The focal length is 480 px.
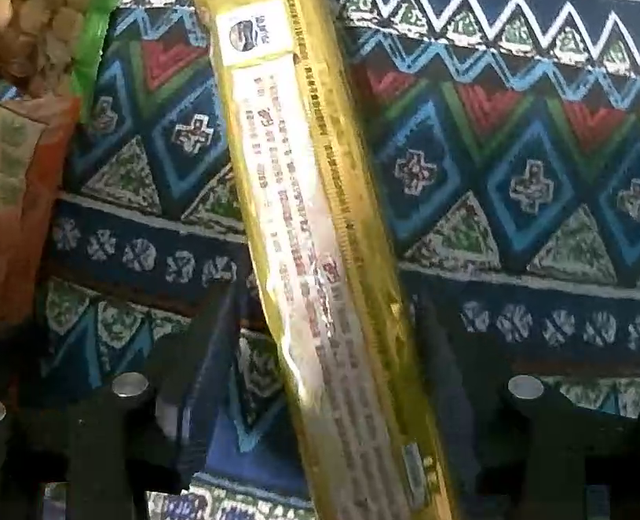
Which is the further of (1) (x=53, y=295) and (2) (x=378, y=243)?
(1) (x=53, y=295)

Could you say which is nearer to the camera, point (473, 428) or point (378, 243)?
point (473, 428)

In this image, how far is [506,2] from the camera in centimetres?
11.7

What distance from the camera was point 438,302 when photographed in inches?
4.25

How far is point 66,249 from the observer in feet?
0.434

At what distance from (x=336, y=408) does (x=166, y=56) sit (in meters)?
0.106

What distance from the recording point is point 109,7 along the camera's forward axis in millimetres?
130

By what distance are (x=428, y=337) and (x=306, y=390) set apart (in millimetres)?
30

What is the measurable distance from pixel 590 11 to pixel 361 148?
0.084 meters

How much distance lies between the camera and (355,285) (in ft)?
0.359

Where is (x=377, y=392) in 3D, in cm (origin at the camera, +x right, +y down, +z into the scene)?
(1.3, 3.0, 10.6)

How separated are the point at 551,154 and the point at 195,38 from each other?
0.348ft

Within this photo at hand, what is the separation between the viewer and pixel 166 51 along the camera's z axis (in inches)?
5.04

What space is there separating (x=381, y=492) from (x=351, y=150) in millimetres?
81

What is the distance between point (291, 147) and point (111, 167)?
0.057m

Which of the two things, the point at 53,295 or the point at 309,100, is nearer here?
the point at 309,100

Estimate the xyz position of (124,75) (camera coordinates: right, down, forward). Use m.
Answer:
(-0.060, -0.053, 0.130)

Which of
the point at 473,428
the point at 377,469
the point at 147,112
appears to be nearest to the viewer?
the point at 473,428

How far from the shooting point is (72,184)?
0.433ft

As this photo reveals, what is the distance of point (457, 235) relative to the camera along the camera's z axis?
0.392ft

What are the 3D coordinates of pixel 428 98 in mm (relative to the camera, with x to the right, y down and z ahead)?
(29, -42, 120)

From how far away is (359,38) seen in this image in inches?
4.81

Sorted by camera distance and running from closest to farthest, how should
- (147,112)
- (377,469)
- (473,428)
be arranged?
(473,428)
(377,469)
(147,112)
